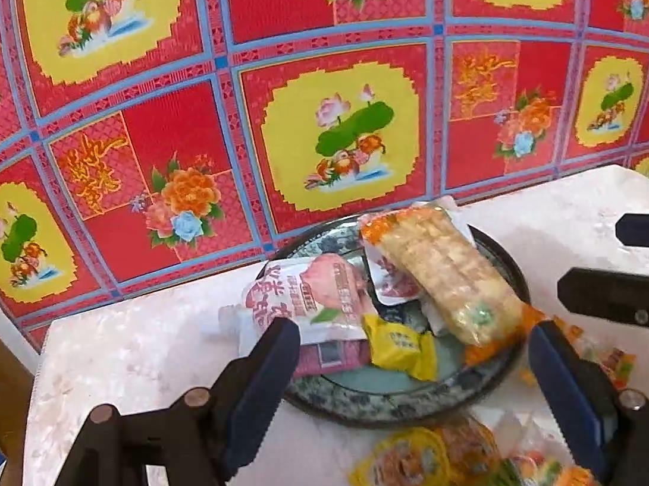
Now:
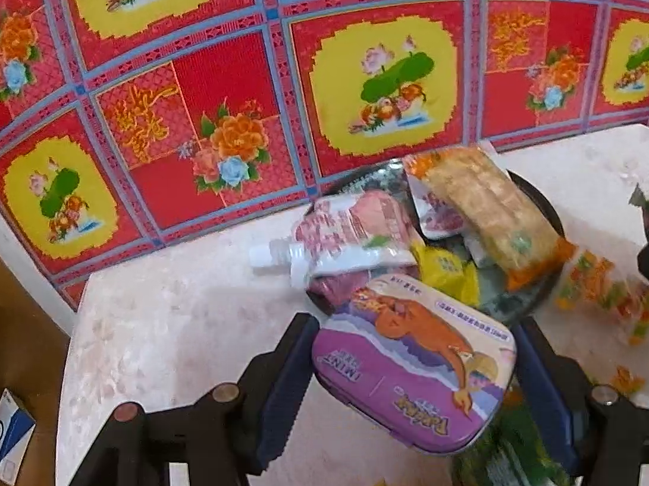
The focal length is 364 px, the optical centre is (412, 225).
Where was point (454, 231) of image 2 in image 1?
[412, 297]
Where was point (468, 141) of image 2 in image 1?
[431, 194]
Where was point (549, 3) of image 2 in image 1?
[520, 43]
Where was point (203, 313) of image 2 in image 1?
[157, 376]
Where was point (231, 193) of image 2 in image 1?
[185, 248]
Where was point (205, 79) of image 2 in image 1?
[155, 131]
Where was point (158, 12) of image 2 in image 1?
[107, 58]
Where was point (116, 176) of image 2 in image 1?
[72, 226]
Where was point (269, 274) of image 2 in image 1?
[219, 342]
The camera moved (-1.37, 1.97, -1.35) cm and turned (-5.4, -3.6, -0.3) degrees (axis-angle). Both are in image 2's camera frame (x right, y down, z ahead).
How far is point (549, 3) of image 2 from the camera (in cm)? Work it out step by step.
Match in image 1: (520, 43)
Lens distortion: too large to triangulate
Depth ≈ 25.2 cm
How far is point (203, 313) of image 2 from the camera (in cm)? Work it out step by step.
Match in image 1: (157, 376)
Lens distortion: too large to triangulate
Depth ≈ 20.8 cm
